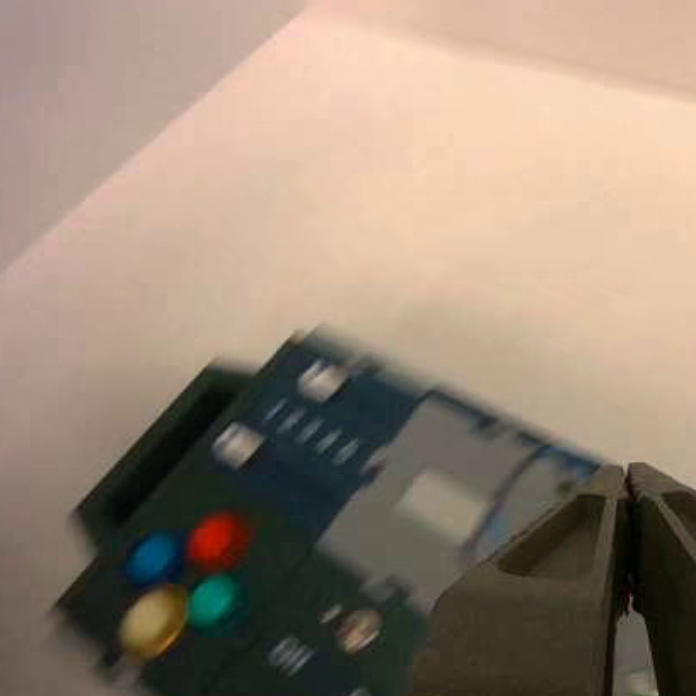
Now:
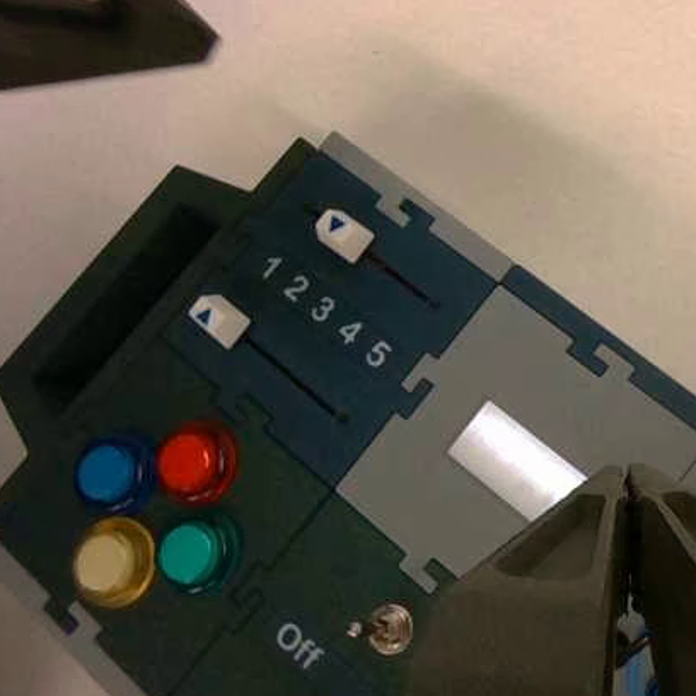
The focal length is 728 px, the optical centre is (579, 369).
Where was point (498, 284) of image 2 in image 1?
[429, 393]
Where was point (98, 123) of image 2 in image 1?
[148, 366]
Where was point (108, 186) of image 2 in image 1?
[152, 405]
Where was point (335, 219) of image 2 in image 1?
[321, 365]
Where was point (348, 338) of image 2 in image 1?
[328, 443]
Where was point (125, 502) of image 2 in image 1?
[163, 577]
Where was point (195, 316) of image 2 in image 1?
[223, 443]
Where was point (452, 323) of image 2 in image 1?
[398, 423]
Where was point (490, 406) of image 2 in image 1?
[425, 471]
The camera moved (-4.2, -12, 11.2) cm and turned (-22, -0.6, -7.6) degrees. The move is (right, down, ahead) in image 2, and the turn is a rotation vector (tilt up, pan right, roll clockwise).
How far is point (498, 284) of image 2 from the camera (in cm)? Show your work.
In image 1: (429, 393)
Lens distortion: small
Corrected for the turn = (429, 393) rotated by (22, 0.6, 7.6) degrees = (444, 82)
Parallax in y = 82 - 284 = -202 px
Pixels from centre = 82 - 369 = -287 px
Depth = (focal length * move down - pixels from centre * move ahead) / parallax = (728 * (-12) - (-287) * 11.2) / (-202) = (-8736 - (-3214.4)) / (-202) = -5521.6 / (-202) = 27.3 cm
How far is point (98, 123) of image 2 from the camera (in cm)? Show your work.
In image 1: (148, 366)
Lens distortion: small
Corrected for the turn = (148, 366) rotated by (22, 0.6, 7.6) degrees = (141, 8)
Parallax in y = 8 - 123 = -115 px
Pixels from centre = 8 - 369 = -361 px
Depth = (focal length * move down - pixels from centre * move ahead) / parallax = (728 * (-12) - (-361) * 11.2) / (-115) = (-8736 - (-4043.2)) / (-115) = -4692.8 / (-115) = 40.8 cm
